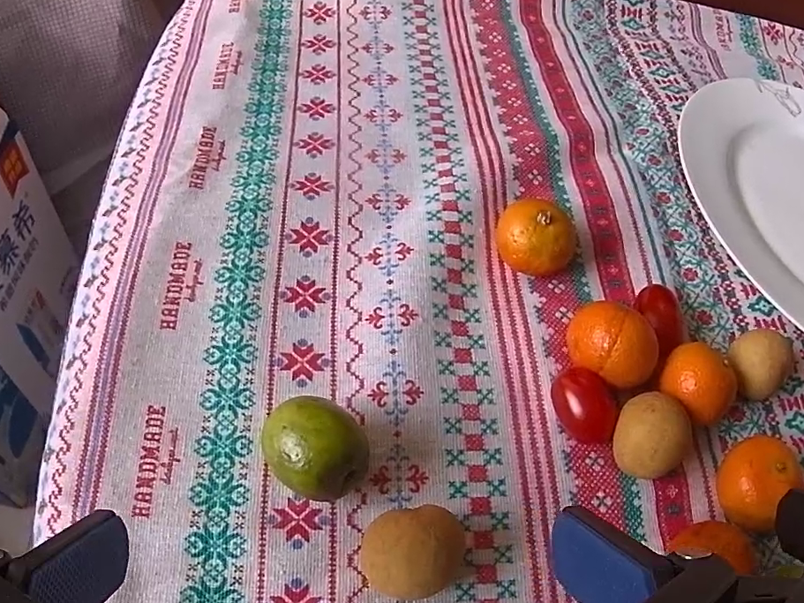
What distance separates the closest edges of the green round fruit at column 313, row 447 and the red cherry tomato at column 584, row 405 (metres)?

0.067m

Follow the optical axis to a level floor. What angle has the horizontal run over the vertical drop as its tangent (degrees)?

36°

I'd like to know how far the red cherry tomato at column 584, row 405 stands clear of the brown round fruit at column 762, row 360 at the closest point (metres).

0.054m

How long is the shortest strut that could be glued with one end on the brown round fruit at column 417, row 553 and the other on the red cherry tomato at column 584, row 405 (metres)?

0.057m

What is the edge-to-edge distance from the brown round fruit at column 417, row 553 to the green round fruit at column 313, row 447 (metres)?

0.014m

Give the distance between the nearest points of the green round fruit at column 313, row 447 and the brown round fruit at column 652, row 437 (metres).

0.082m

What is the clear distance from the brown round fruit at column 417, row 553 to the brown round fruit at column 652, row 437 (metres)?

0.062m

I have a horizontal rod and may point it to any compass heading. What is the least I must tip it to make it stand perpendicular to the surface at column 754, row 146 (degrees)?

82°

